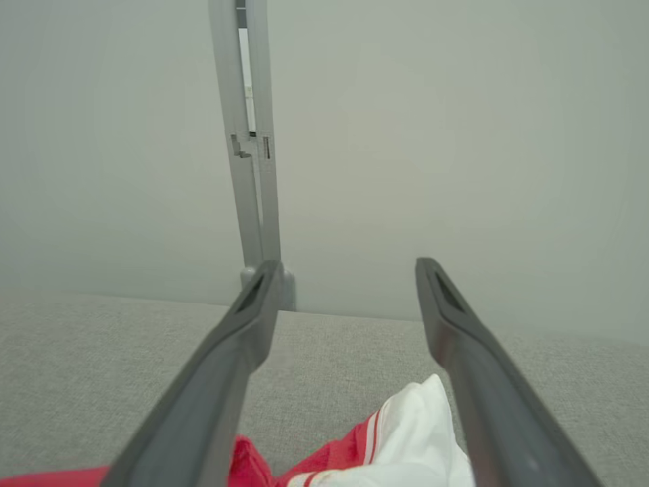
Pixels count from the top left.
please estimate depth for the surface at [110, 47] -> 20.1 inches.
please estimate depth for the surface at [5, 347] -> 13.2 inches.
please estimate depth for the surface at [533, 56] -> 17.7 inches.
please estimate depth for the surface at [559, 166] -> 20.2 inches.
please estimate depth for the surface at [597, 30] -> 16.7 inches.
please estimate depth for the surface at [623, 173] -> 19.9 inches.
